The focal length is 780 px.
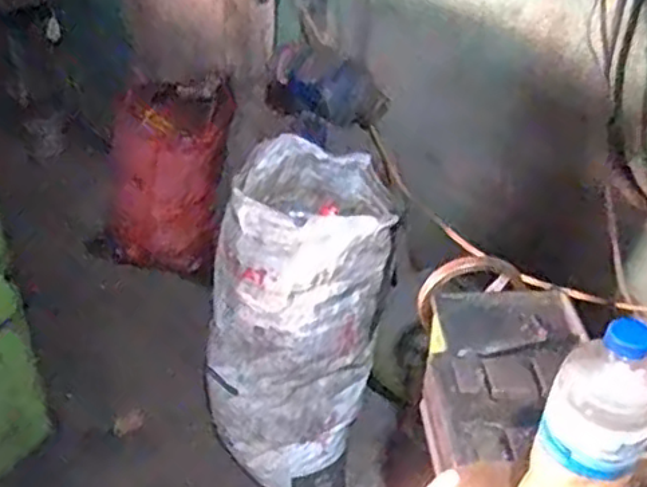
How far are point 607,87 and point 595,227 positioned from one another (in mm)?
306

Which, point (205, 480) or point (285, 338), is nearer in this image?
point (285, 338)

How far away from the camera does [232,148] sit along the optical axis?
2.345 m

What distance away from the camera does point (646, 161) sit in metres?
1.615

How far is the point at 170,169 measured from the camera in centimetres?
234.6

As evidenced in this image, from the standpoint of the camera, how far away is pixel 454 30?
5.839 feet

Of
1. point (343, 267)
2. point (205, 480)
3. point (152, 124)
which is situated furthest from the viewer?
point (152, 124)

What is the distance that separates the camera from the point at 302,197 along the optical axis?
1693 mm

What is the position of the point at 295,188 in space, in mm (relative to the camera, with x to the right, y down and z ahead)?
(-60, -116, 1670)

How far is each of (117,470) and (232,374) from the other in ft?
1.387

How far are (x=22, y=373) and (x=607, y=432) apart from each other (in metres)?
1.388

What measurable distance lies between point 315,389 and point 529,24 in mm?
876

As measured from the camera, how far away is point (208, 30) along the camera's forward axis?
2.283 metres

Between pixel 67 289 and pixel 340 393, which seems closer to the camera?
pixel 340 393

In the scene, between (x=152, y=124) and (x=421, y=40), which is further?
(x=152, y=124)

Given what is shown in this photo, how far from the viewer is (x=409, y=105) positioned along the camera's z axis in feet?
6.393

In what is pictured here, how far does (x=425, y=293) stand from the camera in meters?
1.104

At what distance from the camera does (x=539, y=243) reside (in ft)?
6.013

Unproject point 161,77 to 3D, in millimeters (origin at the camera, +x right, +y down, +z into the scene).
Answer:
(-540, -553, 2614)

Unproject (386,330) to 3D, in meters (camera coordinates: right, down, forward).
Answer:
(0.146, 0.203, 1.820)

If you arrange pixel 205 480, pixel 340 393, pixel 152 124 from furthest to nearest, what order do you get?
pixel 152 124 → pixel 205 480 → pixel 340 393

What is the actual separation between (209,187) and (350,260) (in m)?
1.061

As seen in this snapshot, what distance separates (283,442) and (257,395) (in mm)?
128
